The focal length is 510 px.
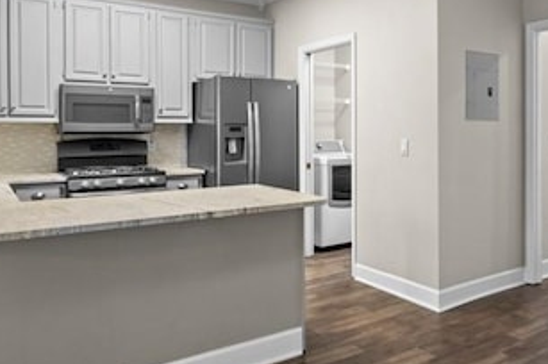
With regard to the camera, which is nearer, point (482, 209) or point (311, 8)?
point (482, 209)

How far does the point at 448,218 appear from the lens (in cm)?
351

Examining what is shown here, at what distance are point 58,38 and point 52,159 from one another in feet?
3.54

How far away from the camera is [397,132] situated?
12.4 feet

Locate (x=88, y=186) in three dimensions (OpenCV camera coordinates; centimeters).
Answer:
(-145, 1, 441)

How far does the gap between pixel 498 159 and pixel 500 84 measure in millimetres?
577

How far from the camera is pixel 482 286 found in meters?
3.73

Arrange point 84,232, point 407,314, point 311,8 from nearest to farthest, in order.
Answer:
point 84,232, point 407,314, point 311,8

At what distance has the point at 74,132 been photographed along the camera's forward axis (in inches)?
187

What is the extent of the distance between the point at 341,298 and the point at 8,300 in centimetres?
224

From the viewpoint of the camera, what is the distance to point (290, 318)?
295 cm

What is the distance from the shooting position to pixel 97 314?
8.11 feet

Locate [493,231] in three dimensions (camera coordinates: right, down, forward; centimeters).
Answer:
(167, 37, 376)

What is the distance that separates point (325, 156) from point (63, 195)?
2403 mm

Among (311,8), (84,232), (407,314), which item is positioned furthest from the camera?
(311,8)

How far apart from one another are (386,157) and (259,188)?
1.20m

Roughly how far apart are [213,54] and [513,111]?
9.53 ft

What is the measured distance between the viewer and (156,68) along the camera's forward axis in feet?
16.2

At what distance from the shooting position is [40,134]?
4835 millimetres

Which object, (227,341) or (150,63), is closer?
(227,341)

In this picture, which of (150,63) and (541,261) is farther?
(150,63)

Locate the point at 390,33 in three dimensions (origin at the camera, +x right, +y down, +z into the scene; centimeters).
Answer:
(89, -114, 375)

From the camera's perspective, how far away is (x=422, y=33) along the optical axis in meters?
3.44
